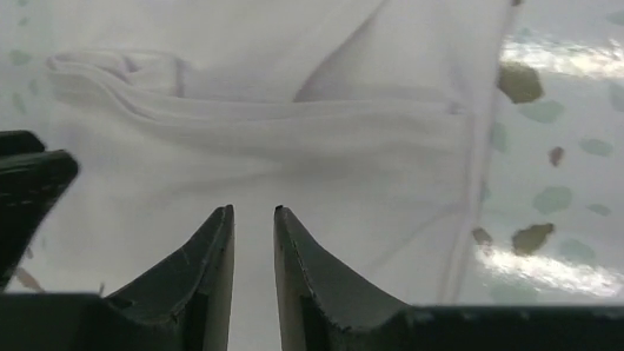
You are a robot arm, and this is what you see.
Operator: Lateral offset direction of the white cloth near (377, 161) relative to the TCP: left or right?
Robot: right
Operator: Given the gripper's current pointing direction, how far ahead of the fingertips is the white cloth near (377, 161) in cm? Just the number.
Robot: 6.2
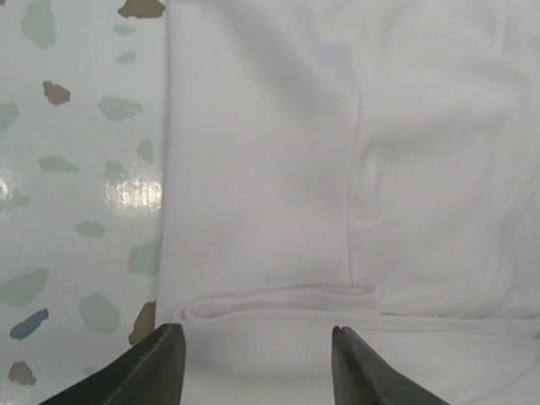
Operator: Lateral offset direction of the white cloth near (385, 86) relative to the TCP: left or right?
Robot: right
Operator: Given the gripper's current pointing direction, how far ahead of the fingertips is the white cloth in cm? Just the number.
Robot: 15.1
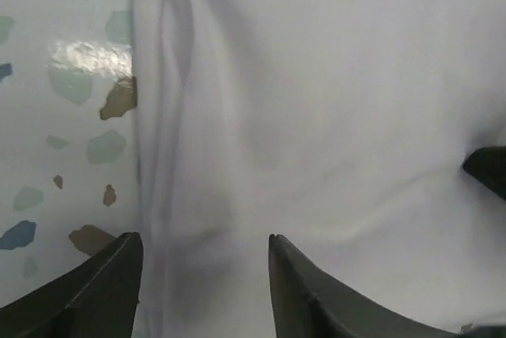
Operator: Lateral offset direction of the white cloth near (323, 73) relative to the TCP: left or right?
Robot: right
Operator: Given the gripper's current pointing direction, how far ahead of the fingertips is the white cloth in cm? Just the number.
Robot: 6.9
